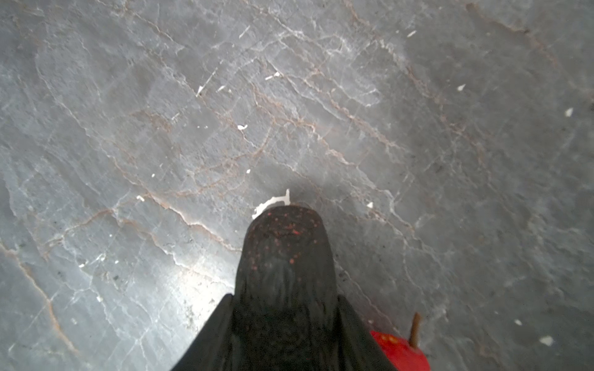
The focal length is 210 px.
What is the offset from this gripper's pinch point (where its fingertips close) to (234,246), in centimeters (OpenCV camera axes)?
(-2.9, -1.7, 2.3)

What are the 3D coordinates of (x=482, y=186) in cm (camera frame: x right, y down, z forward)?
(10.4, 0.1, 11.1)

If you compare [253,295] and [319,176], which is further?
[319,176]

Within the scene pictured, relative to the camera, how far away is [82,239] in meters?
0.12

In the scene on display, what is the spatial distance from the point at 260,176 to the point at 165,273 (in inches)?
2.97

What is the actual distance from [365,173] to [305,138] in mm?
37

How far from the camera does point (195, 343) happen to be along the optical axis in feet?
0.22

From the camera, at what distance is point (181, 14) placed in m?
0.12

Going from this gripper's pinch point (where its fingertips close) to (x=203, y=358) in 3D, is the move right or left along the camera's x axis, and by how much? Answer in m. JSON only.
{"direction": "left", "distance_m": 0.024}

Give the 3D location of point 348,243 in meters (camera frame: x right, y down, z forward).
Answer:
(0.033, 0.030, 0.114)

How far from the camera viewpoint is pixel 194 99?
4.77 inches

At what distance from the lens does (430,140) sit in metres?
0.11

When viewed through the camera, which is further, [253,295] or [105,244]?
[105,244]

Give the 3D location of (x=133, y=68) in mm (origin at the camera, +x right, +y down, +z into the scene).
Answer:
(-92, -64, 124)

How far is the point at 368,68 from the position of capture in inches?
4.57

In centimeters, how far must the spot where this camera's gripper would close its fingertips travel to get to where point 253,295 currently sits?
2.8

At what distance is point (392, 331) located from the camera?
0.11 metres

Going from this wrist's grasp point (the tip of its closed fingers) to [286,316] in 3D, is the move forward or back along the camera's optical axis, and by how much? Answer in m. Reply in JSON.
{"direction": "back", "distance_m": 0.026}

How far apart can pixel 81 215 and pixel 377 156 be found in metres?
0.17

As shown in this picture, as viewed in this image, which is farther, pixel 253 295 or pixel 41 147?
pixel 41 147

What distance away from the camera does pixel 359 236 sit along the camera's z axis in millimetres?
114

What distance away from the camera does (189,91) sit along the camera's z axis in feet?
0.40

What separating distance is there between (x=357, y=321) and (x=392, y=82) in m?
0.11

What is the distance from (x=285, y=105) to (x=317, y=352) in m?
0.11

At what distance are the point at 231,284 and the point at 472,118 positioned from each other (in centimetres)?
15.7
